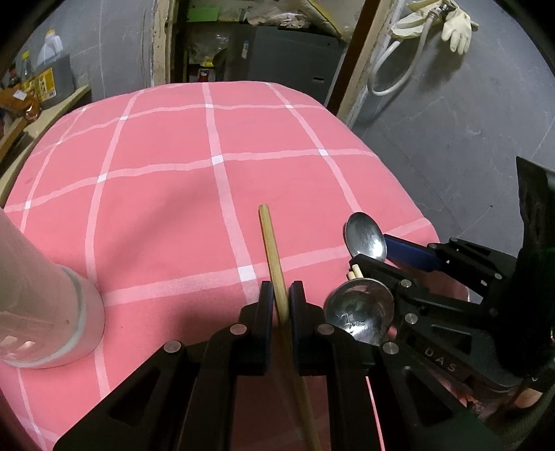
[INFO] the spot at pixel (214,130) / the long pale wooden chopstick at (270,239) distance: 5.3in
[INFO] distance camera to the long pale wooden chopstick at (270,239): 5.5in
[INFO] the spot at pixel (205,325) observed depth: 4.2in
[INFO] the spot at pixel (186,360) z-depth: 2.5in
[INFO] the spot at pixel (132,251) distance to camera: 4.5in
[INFO] distance the spot at pixel (186,360) to the spot at pixel (205,325): 1.7in
